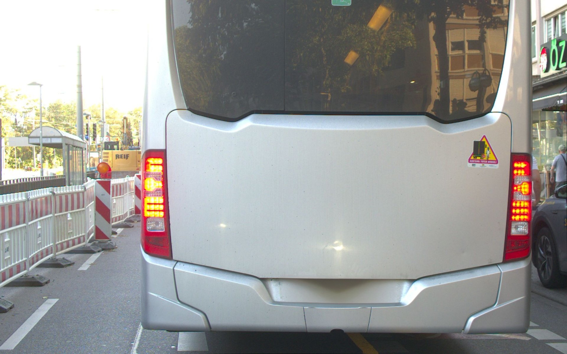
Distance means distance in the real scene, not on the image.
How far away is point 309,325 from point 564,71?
21.5 metres

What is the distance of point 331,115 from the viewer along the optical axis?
20.6 feet

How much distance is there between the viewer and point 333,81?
20.5 ft

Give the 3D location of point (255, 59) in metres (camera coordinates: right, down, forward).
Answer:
(-0.16, -0.70, 6.28)

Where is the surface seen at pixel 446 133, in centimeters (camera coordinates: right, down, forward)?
(102, -25, 623)

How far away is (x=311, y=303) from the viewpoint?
247 inches

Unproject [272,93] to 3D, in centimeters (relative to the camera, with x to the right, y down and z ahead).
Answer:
(-6, -49, 627)

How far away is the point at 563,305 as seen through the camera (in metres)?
10.9

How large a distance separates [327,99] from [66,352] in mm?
3252

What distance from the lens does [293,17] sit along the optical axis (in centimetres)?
627

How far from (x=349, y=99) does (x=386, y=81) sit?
0.85 ft

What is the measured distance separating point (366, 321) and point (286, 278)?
563 millimetres

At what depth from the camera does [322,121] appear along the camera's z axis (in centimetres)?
632

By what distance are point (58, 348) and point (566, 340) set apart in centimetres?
431

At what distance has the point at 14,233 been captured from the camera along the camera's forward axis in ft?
36.7

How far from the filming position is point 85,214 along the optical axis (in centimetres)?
1610

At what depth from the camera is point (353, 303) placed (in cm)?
624

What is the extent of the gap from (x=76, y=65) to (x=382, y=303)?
179 feet
